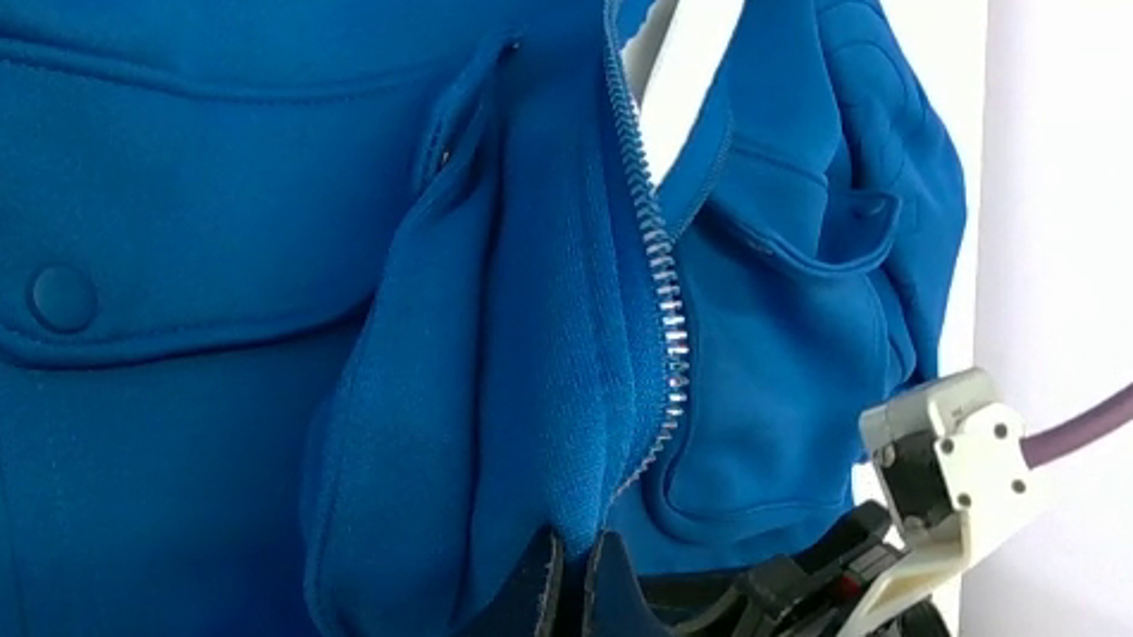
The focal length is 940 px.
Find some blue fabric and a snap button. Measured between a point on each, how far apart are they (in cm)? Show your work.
Blue fabric: at (258, 316), depth ~ 21.6 cm
Snap button: at (63, 299), depth ~ 19.2 cm
Gap in the image plane ~ 3.2 cm
Depth gap = 21.6 - 19.2 = 2.4 cm
Total distance = sqrt(gap in the image plane**2 + depth gap**2) = sqrt(3.2**2 + 2.4**2) = 4.0 cm
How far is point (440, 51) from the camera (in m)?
0.246
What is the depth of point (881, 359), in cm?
49.0
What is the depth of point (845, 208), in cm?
48.1
